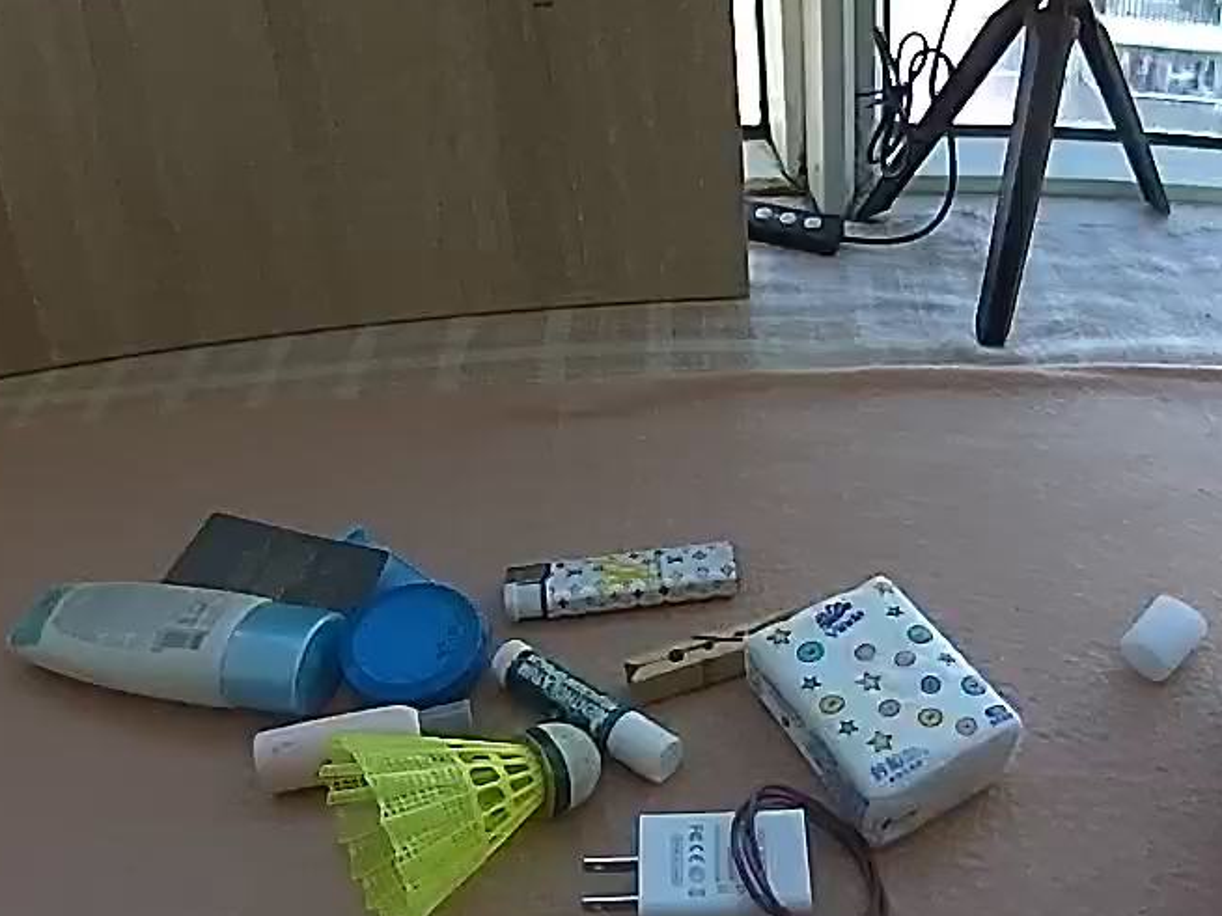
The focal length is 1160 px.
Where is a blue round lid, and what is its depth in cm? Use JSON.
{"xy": [415, 642], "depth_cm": 37.3}
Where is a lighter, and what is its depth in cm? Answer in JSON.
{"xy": [625, 582], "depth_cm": 39.4}
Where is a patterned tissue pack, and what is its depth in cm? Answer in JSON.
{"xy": [887, 707], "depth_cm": 32.5}
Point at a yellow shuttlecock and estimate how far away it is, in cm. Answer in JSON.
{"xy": [439, 801], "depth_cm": 29.8}
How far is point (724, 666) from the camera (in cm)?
37.0
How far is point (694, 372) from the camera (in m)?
0.494
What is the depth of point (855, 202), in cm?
58.1
